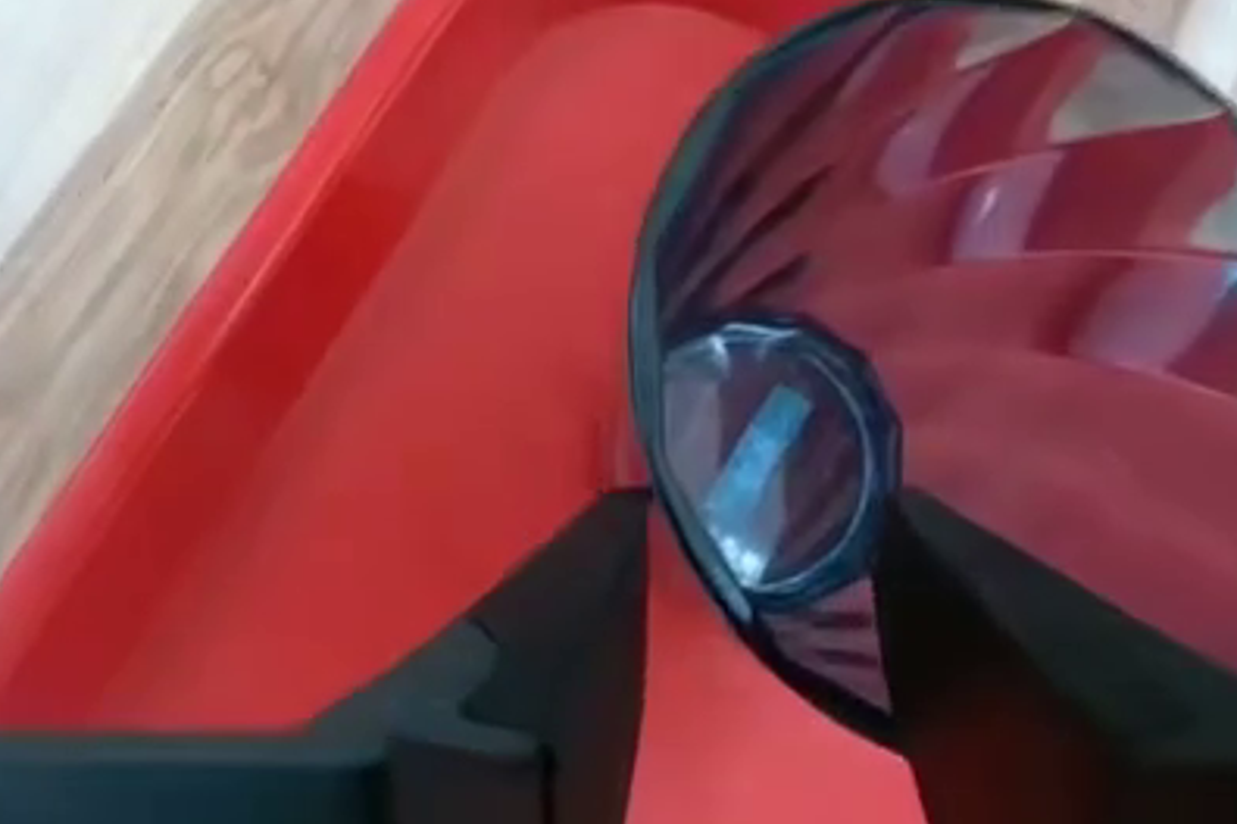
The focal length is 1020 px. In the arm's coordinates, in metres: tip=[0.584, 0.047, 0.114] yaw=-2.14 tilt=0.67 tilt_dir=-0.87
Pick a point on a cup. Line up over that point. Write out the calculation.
Cup: pixel (998, 338)
Going straight down, the gripper lands at: (593, 590)
Offset right in the picture ≈ 0.043 m
Offset up in the picture ≈ 0.031 m
Picture right, in the arm's axes = (cos(yaw), sin(yaw)) = (cos(-2.14), sin(-2.14)) = (-0.539, -0.842)
Picture up, in the arm's axes = (-sin(yaw), cos(yaw)) = (0.842, -0.539)
Move = offset right × picture right + offset up × picture up = 0.043 × (-0.539, -0.842) + 0.031 × (0.842, -0.539) = (0.003, -0.053) m
Target = tip + move = (0.584, 0.047) + (0.003, -0.053) = (0.587, -0.006) m
Length of the move = √(0.003² + (-0.053)²) = 0.053 m
Lined up before the move (within 0.02 m)? 0.053 ≥ 0.02, so no
